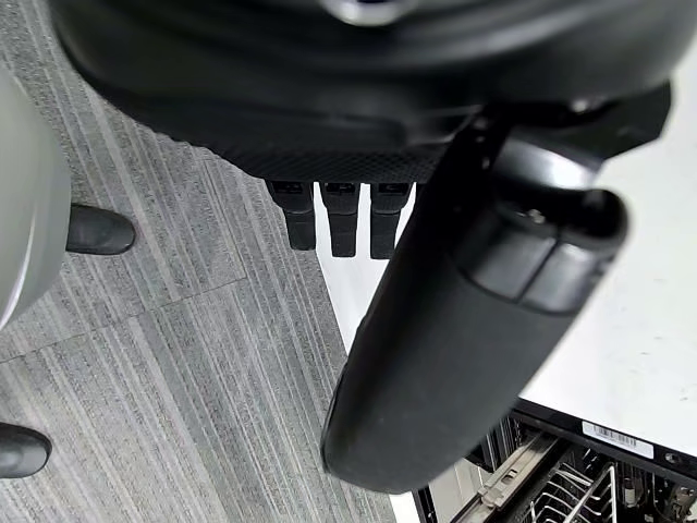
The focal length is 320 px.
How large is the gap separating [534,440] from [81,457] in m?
0.635

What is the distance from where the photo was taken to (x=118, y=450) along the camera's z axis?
50.3cm

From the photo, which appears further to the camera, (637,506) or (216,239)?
(216,239)

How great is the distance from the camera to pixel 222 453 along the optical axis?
0.588 meters

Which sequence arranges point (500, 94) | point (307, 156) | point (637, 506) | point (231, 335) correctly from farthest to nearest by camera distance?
point (231, 335) > point (637, 506) > point (307, 156) > point (500, 94)

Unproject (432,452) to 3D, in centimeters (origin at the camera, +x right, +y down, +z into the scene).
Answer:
(1.1, 3.0, 5.5)

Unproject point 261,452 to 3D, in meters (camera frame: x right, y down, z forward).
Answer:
(-0.200, 0.336, 0.627)

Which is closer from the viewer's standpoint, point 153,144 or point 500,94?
point 500,94

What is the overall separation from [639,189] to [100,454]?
731mm

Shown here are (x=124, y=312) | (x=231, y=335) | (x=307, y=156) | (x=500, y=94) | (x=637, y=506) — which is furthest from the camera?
(x=231, y=335)

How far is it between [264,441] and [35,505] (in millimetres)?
335

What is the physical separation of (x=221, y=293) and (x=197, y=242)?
97 mm

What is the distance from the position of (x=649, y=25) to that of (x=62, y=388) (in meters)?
0.667

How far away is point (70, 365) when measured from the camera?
47.0cm

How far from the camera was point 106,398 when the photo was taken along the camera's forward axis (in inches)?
19.46

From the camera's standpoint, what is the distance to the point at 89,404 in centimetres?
48.4

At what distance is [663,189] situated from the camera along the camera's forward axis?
0.214 m

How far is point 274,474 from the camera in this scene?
64.3 cm

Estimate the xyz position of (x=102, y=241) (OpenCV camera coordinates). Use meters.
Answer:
(-0.378, -0.053, 0.465)

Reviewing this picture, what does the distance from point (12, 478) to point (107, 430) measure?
0.419ft

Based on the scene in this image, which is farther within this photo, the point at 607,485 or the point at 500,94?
the point at 607,485

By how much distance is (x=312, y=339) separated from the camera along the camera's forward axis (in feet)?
2.223

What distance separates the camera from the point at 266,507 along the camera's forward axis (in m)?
0.636
